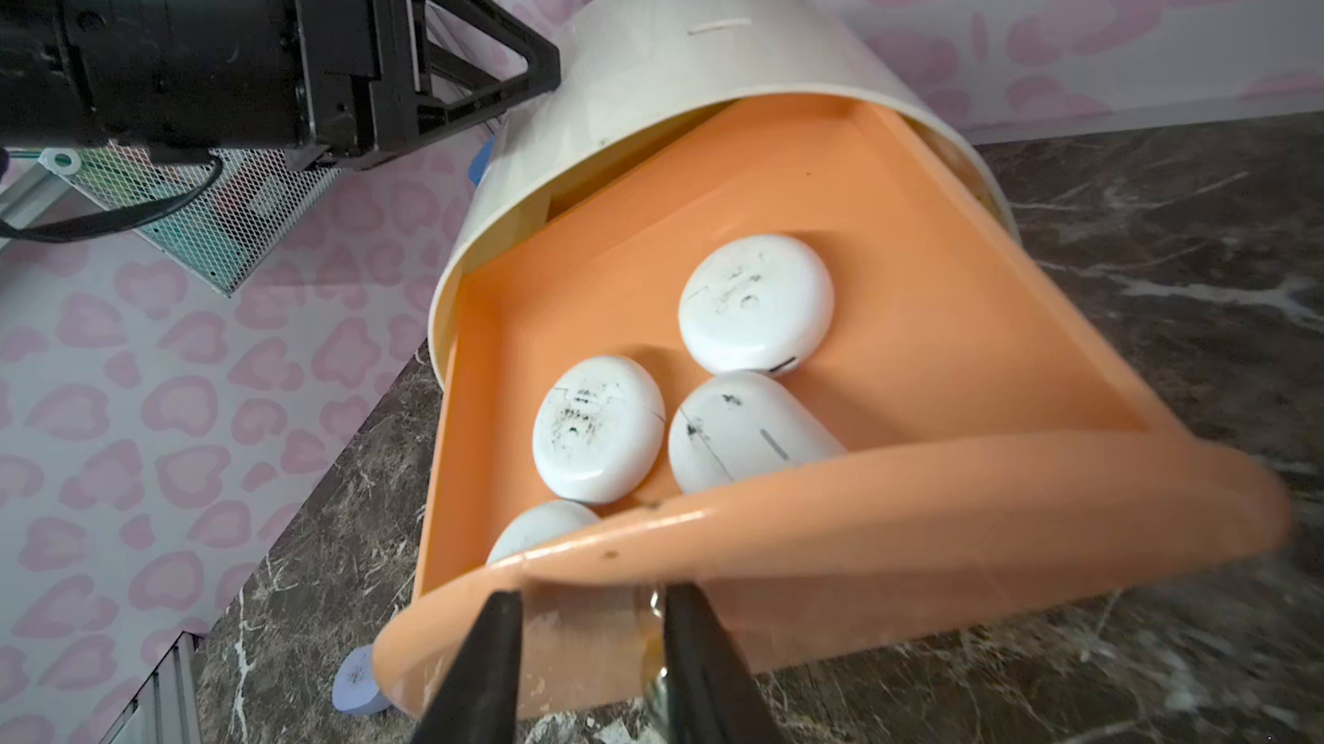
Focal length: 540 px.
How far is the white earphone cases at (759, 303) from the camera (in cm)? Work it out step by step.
Real span ≈ 4.5 cm
Edge pixels: (680, 301), (833, 306)
Span in the image = √((833 − 680)² + (306 − 301)²) = 153 px
Distance from the camera = focal length × real span ÷ span in the image = 540 × 4.5 ÷ 153 = 15.9 cm
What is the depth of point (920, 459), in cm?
7.7
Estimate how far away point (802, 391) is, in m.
0.16
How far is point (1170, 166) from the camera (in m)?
0.32
